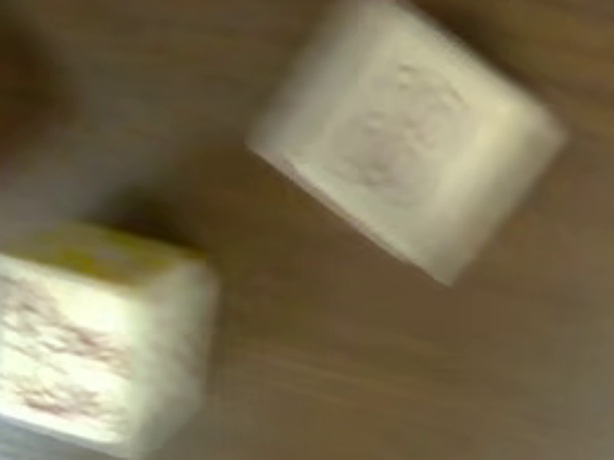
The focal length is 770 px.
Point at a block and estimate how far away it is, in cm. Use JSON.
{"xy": [91, 297], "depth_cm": 13.5}
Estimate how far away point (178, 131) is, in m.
0.159
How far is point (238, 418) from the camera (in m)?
0.166
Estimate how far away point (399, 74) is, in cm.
11.8
